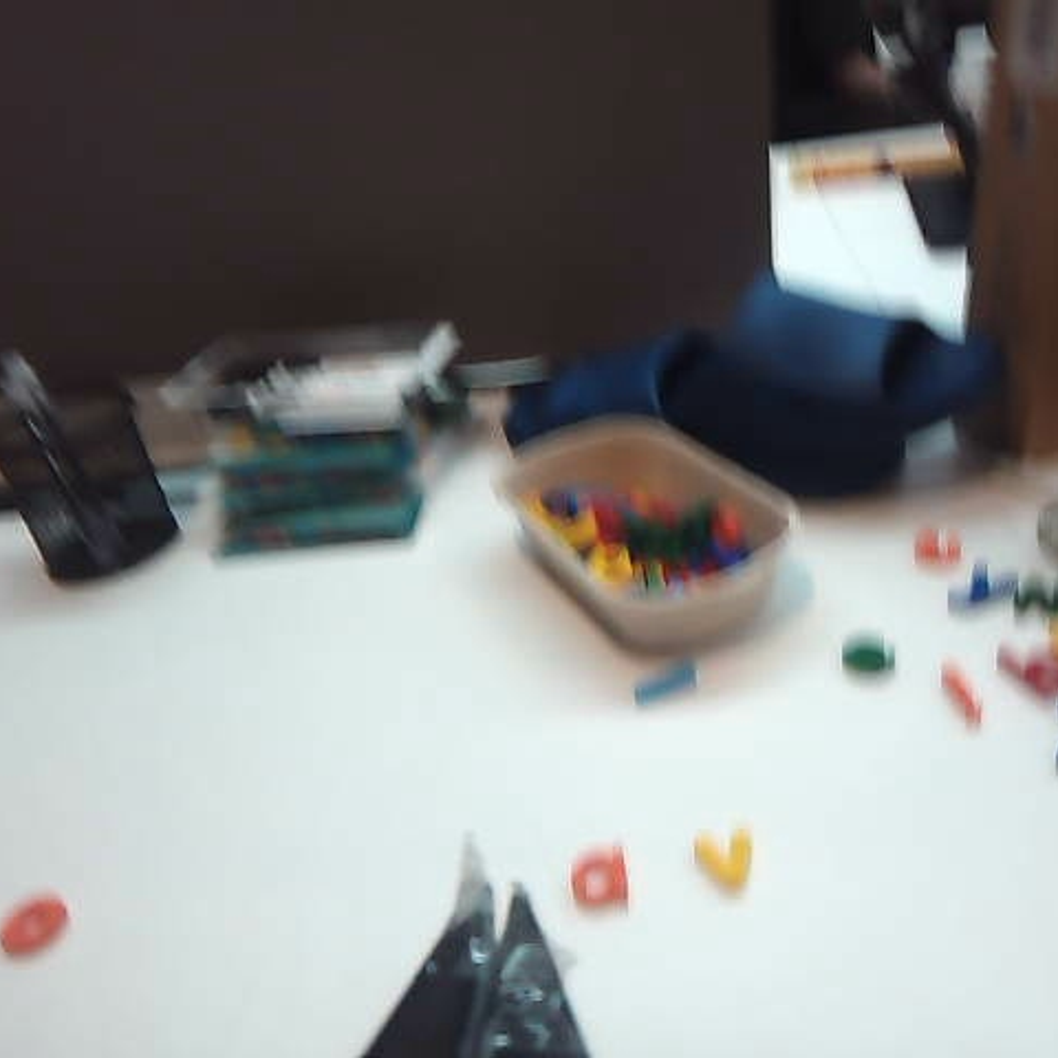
In the real world, how wide is the red letter at (602, 878)?

~0.9 inches

For this image, determine the depth of the red letter at (602, 878).

~15.0 inches

